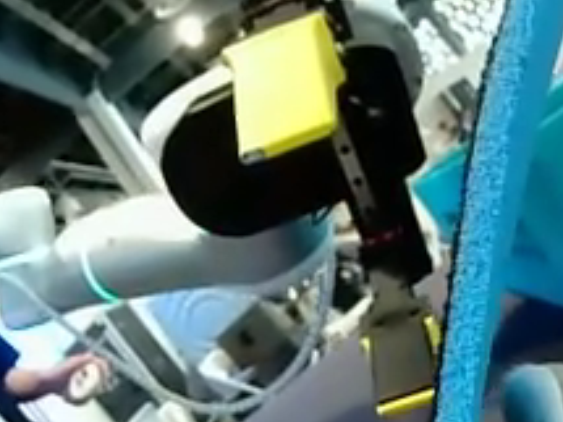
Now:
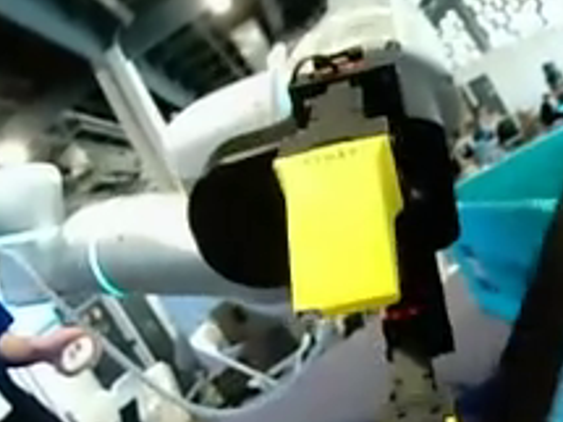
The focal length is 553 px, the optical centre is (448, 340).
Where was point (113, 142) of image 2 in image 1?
[104, 188]
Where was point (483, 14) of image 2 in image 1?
[455, 19]
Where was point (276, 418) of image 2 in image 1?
[286, 415]
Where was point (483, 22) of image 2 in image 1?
[456, 26]
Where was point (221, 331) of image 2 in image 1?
[230, 357]
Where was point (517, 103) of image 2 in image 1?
hidden
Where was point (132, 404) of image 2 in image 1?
out of view
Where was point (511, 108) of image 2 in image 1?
hidden
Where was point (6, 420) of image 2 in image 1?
out of view
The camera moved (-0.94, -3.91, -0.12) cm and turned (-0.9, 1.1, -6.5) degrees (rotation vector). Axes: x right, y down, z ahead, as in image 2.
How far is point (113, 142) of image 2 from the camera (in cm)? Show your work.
Match in image 1: (104, 188)
Lens distortion: too large to triangulate
Depth ≈ 649.1 cm
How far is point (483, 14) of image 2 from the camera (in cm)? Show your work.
Match in image 1: (455, 19)
Lens distortion: too large to triangulate
Depth ≈ 728.9 cm
